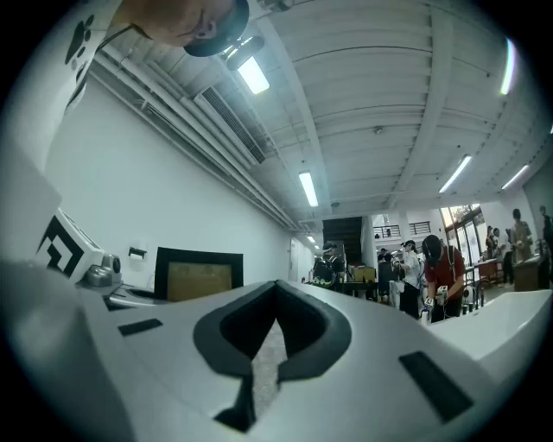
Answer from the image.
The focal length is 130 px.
Q1. distance from camera to pixel (x=257, y=255) (m)? Reply in plain English.
A1. The depth is 2.87 m.

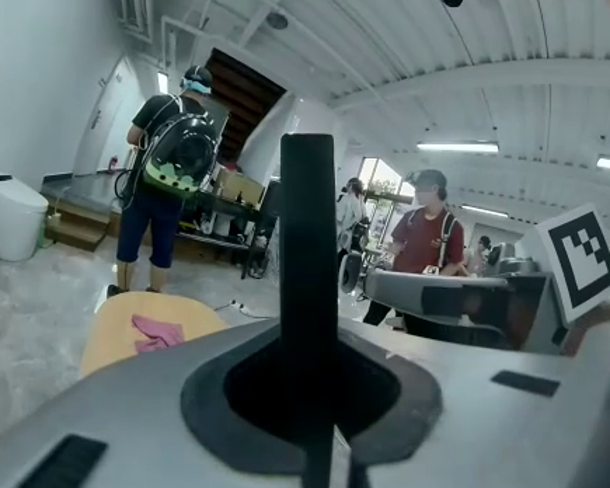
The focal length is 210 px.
Q2. distance from camera to pixel (x=356, y=112) (m)? Reply in plain English.
A2. The depth is 2.97 m.

